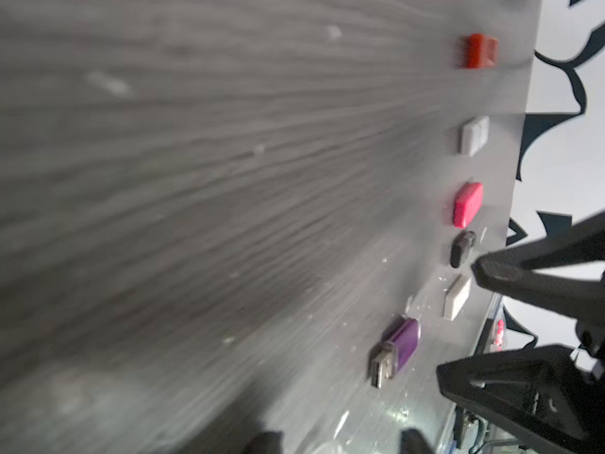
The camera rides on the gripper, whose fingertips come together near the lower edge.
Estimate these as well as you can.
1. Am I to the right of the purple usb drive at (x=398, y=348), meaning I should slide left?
No
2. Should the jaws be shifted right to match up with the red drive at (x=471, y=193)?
Yes
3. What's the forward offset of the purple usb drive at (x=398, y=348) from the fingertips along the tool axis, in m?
0.064 m
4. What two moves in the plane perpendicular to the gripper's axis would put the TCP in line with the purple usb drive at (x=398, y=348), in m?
0.030 m right / 0.021 m down
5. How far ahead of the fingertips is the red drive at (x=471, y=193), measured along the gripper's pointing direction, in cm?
18.2 cm
